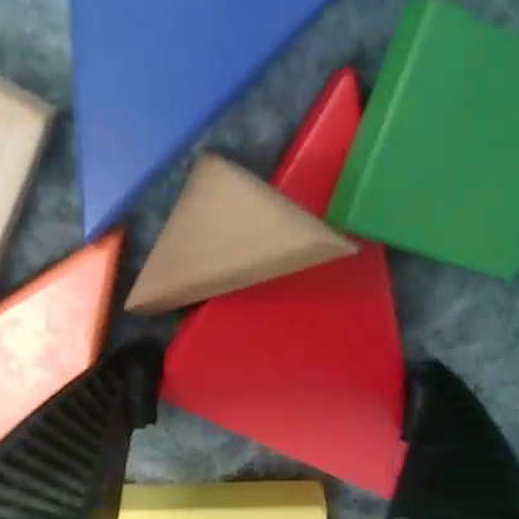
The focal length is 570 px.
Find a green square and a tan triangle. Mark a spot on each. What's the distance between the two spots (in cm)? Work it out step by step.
Green square: at (460, 138), depth ≈ 8.7 cm
Tan triangle: at (229, 236), depth ≈ 8.7 cm
Offset across the image ≈ 3.8 cm
Depth offset = 8.7 − 8.7 = 0.0 cm
Distance = √(offset across the image² + depth offset²) = √(3.8² + 0.0²) = 3.8 cm
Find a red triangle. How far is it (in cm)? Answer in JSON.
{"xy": [292, 369], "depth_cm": 10.9}
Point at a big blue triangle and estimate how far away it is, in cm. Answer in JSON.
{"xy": [180, 70], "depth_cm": 8.7}
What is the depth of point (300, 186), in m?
0.095
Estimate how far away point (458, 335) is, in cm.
11.2
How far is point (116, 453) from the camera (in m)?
0.098
